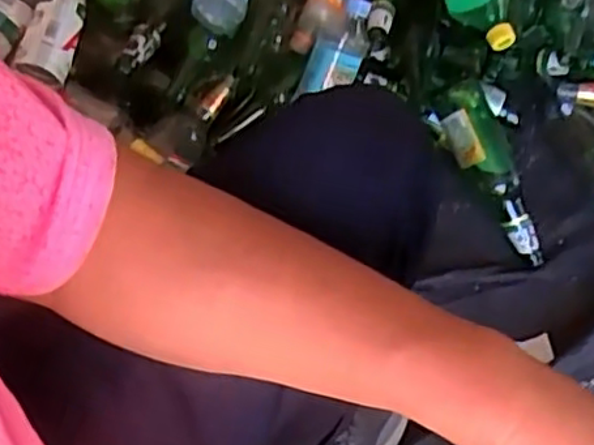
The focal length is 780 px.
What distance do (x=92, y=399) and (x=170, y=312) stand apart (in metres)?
0.10

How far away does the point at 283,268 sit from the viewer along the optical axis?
1.224 ft

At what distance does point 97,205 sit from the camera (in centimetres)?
37.5

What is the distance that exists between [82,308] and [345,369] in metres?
0.14

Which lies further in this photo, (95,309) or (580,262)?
(580,262)

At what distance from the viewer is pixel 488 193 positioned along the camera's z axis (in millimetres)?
1046

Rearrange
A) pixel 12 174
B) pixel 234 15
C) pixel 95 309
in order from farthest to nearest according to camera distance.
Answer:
pixel 234 15 → pixel 95 309 → pixel 12 174

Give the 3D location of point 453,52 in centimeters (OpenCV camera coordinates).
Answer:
(23.0, -25.1, 115.3)

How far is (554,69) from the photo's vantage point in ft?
3.50

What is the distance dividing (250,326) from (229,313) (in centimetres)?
1.2

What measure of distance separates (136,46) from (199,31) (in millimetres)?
80

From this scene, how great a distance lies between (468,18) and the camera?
3.272ft

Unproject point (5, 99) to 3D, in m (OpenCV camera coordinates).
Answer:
(-0.130, -0.055, 0.344)

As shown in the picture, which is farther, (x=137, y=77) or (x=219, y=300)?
(x=137, y=77)

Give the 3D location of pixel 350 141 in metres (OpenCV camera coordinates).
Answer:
(0.034, -0.052, 0.498)

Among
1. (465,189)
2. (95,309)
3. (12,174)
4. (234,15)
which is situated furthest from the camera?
(465,189)

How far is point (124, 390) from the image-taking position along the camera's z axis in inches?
17.09

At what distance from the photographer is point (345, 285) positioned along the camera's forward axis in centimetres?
37.2

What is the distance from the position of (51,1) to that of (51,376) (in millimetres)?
638

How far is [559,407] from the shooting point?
351mm

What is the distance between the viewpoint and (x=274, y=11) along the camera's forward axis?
0.93 metres

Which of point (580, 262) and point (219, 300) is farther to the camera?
point (580, 262)

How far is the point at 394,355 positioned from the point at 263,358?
0.07 metres
